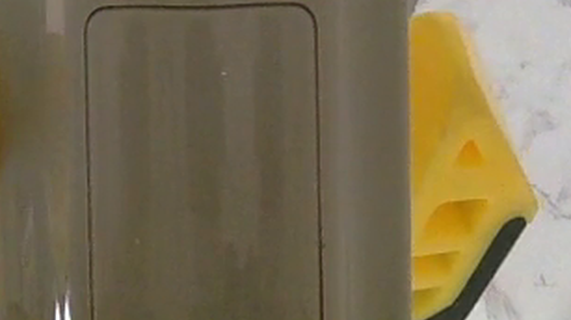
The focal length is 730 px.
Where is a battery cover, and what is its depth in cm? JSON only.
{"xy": [203, 274], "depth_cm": 7.9}
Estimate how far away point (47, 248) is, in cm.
8.0
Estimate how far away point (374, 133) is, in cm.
8.2
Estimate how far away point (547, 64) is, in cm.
43.5
